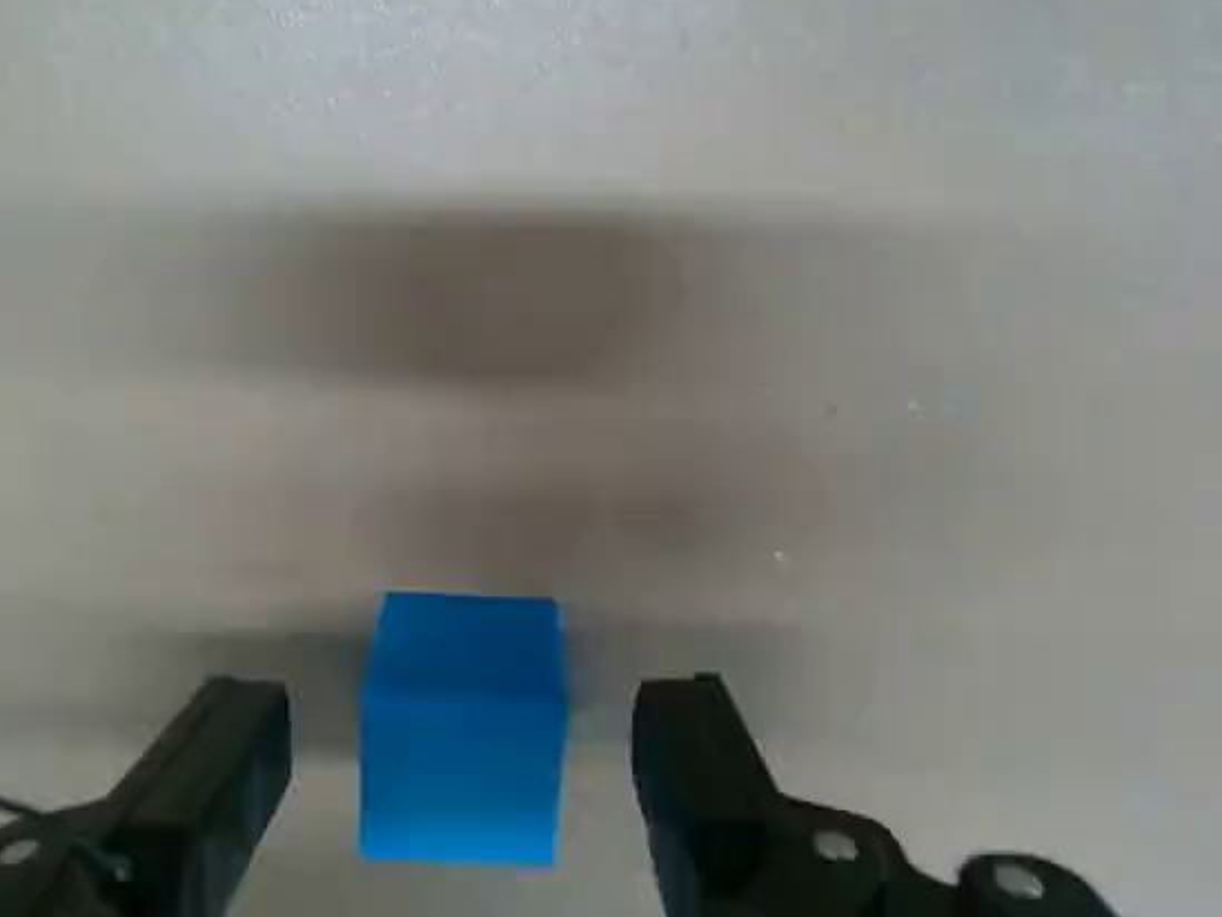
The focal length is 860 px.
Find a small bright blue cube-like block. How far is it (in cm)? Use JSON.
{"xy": [464, 695], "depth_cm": 14.5}
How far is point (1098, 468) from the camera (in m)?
0.171
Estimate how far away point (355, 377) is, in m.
0.159
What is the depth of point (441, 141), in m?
0.147
